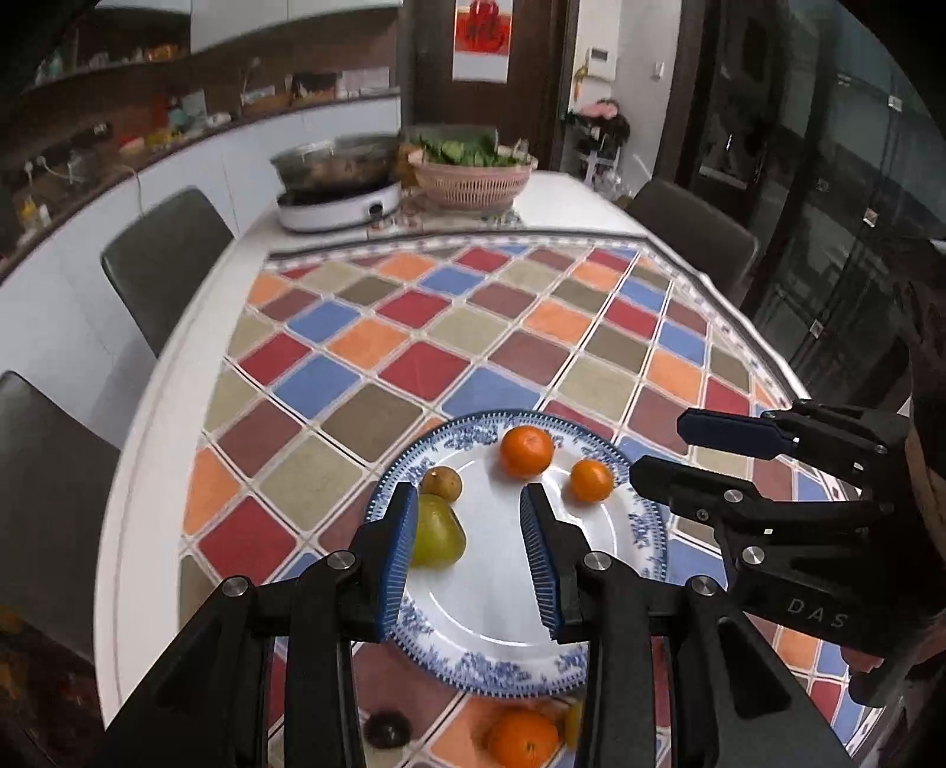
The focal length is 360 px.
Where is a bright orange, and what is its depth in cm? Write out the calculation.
Position in the image: (527, 449)
Edges: (500, 445), (551, 459)
Span in the image = √((551 − 500)² + (459 − 445)²) = 53 px
True span ≈ 3.9 cm
Depth = focal length × true span / span in the image = 360 × 3.9 / 53 = 26.5 cm
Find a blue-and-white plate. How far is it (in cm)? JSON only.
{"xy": [467, 622], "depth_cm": 19.9}
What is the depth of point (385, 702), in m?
0.162
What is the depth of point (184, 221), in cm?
53.1
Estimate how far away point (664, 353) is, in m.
0.386
